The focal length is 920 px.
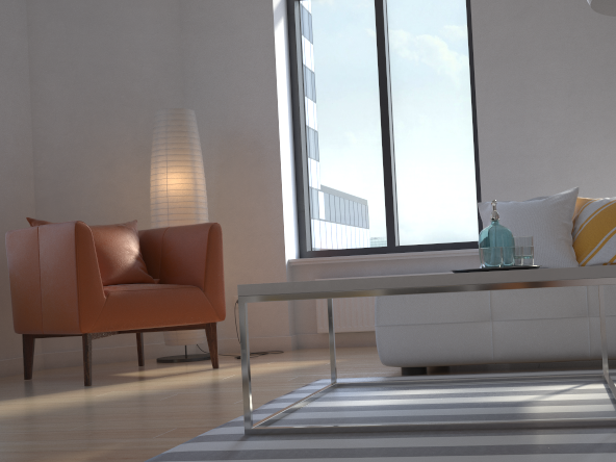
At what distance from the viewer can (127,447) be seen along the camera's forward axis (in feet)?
8.71

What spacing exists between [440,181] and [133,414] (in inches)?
137

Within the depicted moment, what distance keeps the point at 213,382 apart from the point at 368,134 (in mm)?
2677

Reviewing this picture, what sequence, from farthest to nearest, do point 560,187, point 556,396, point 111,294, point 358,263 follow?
point 358,263 → point 560,187 → point 111,294 → point 556,396

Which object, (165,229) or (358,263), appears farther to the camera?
(358,263)

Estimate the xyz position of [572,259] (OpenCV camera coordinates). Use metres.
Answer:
(1.30, 0.14, 4.43)

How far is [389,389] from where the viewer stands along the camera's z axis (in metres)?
3.52

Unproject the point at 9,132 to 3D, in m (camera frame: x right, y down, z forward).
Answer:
(-1.73, -0.57, 5.58)

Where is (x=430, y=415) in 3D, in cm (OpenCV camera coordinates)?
(37, 57, 280)

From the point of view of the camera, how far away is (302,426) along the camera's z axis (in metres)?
2.76

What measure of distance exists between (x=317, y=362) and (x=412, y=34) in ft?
8.44

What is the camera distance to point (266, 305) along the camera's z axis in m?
6.11

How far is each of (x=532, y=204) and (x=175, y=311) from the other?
1.91m

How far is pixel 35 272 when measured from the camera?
15.8 feet

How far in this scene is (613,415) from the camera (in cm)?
257

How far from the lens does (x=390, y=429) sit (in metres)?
2.56

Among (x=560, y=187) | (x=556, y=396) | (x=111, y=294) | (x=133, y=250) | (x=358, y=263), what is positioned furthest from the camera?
(x=358, y=263)

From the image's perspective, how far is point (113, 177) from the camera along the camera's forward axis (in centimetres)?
604

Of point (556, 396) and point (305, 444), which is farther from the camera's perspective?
point (556, 396)

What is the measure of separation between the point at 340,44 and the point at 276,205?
1.29m

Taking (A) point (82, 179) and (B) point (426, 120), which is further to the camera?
(B) point (426, 120)

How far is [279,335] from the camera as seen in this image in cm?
608

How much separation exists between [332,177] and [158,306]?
2.13 metres
